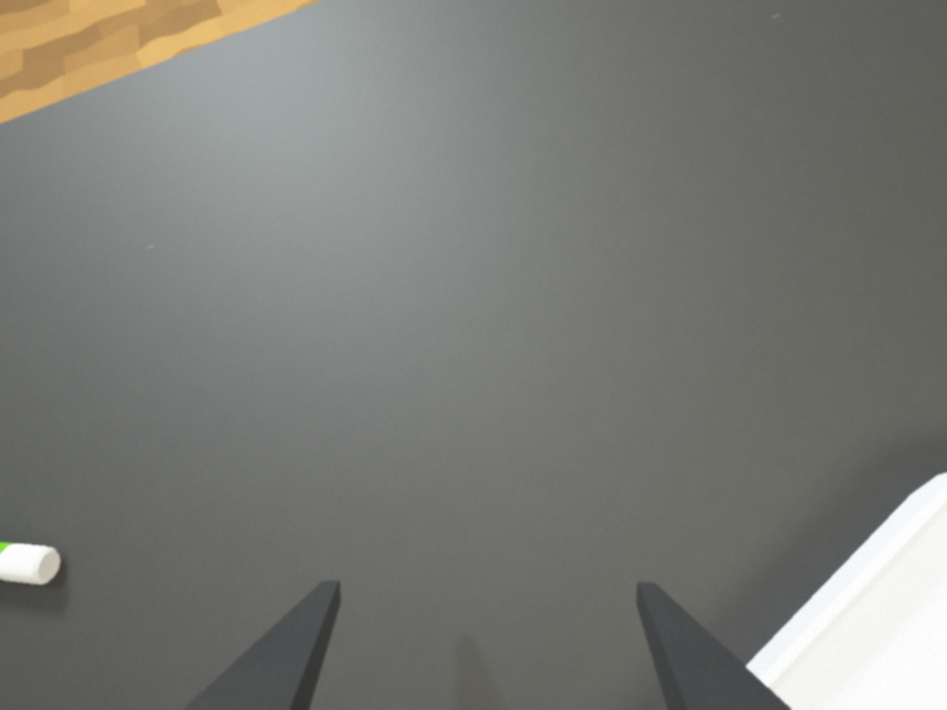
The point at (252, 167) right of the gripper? nope
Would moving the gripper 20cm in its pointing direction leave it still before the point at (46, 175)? nope
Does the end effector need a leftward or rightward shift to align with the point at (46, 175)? left
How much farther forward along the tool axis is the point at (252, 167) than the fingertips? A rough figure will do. 12cm
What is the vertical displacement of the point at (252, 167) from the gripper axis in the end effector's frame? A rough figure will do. up: 8cm
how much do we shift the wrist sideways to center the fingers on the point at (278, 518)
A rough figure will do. left: 6cm
